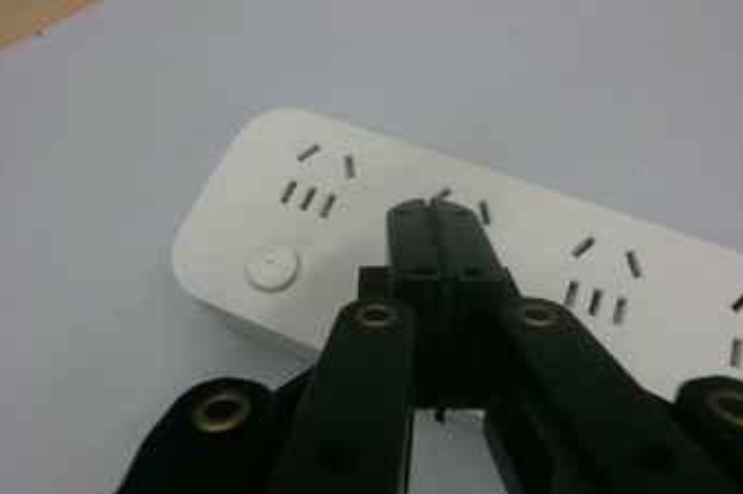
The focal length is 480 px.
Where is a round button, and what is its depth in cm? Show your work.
Location: (271, 264)
Endpoints: (245, 266), (297, 266)
Span in pixels = 297 - 245 = 52 px
Physical span ≈ 1.5 cm
Depth = focal length * physical span / span in pixels = 480 * 1.5 / 52 = 13.8 cm
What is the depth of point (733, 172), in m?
0.172
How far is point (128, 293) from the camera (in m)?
0.164
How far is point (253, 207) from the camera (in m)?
0.139
